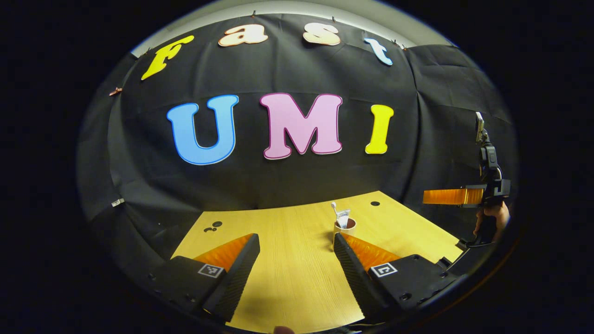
the surface at (373, 162) distance to camera (centimetres): 71
camera-to-surface at (261, 143) distance (centimetres): 58
far object the surface at (210, 260) vs the wooden desktop at (288, 260): wooden desktop at (288, 260)
the wooden desktop at (288, 260)–the surface at (261, 143) distance (centimetres): 50
larger camera distance the surface at (377, 169) or the surface at (255, 78): surface at (377, 169)
depth to the surface at (204, 217) (centimetres): 62
direct distance the surface at (204, 217)–the surface at (377, 169) (centimetres): 97
